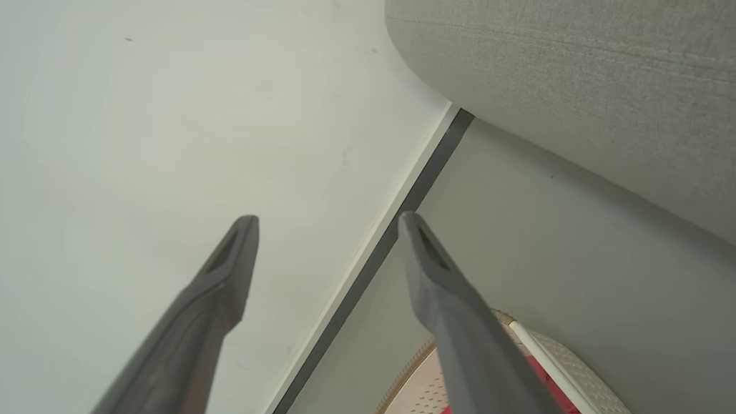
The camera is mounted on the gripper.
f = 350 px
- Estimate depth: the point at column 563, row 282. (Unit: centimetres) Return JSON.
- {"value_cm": 48.8}
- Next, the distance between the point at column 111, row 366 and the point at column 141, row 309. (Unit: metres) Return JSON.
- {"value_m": 0.164}
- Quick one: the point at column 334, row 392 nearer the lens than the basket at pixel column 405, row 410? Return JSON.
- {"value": false}
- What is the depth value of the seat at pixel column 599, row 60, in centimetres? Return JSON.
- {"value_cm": 19.5}
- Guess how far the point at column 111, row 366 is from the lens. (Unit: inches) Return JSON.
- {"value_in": 27.2}
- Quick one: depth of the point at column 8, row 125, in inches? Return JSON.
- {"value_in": 17.2}
